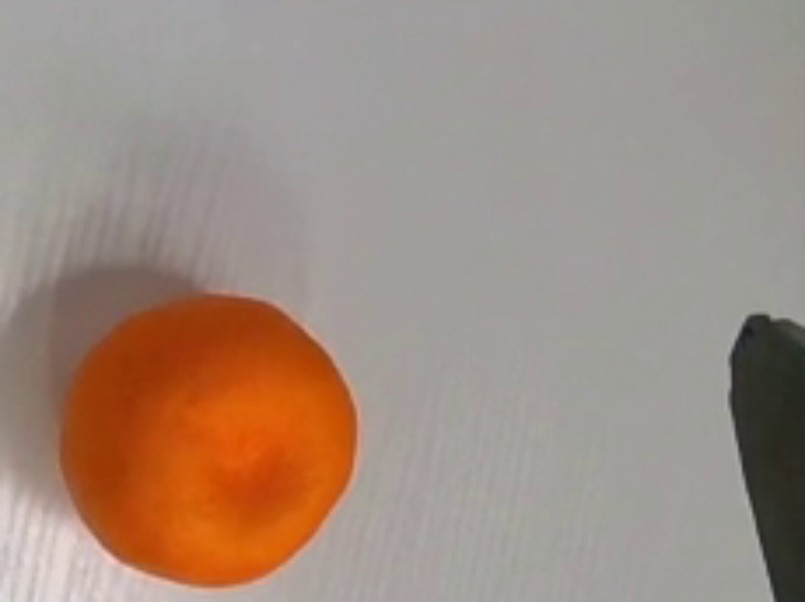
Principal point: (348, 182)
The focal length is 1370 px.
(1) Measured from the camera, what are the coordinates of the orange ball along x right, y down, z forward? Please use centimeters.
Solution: (-3.4, 5.6, 33.0)
